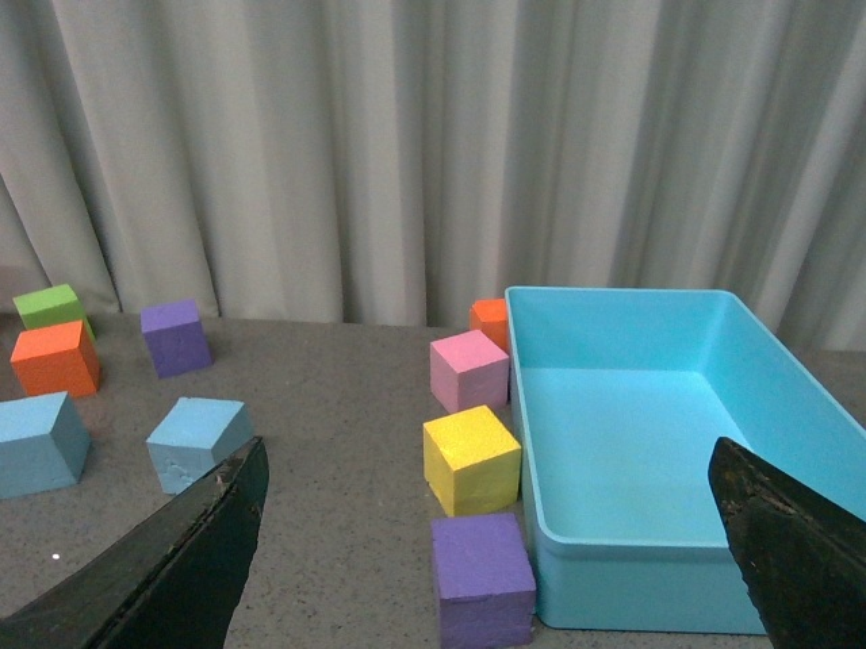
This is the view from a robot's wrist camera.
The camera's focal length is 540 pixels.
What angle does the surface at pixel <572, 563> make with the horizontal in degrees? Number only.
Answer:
84
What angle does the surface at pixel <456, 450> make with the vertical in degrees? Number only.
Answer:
87
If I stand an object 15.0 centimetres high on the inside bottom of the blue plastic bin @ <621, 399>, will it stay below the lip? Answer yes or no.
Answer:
No
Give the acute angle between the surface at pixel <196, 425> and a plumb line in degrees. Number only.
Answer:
87
